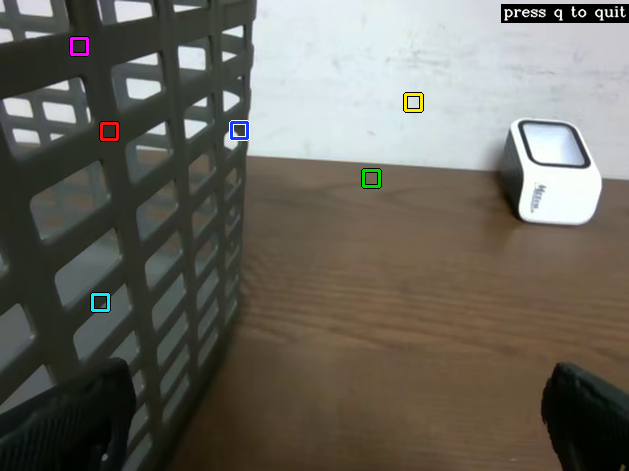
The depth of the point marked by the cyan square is 136 millimeters.
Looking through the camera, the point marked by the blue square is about 229 millimeters away.
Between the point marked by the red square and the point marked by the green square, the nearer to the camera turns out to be the point marked by the red square.
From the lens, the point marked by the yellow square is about 564 millimeters away.
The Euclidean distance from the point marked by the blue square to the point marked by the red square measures 109 millimeters.
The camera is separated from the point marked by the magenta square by 109 millimeters.
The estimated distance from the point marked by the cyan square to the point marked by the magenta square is 74 millimeters.
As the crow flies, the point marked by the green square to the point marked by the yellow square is 116 millimeters.
